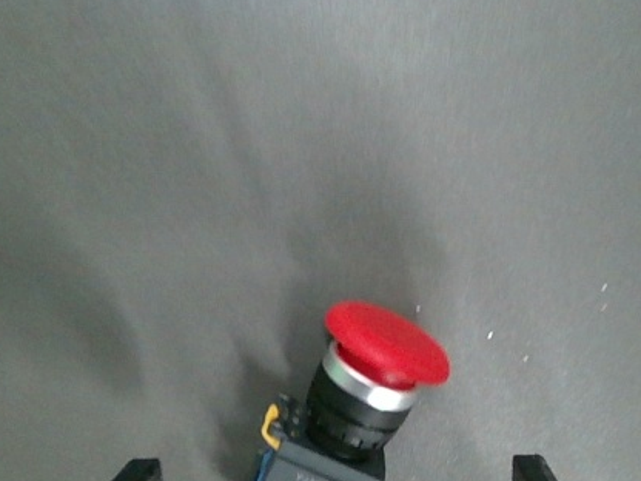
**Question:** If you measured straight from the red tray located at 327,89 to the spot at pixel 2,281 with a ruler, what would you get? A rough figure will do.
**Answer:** The camera can't see the red tray from here.

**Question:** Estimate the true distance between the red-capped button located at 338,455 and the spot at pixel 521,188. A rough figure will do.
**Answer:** 0.10 m

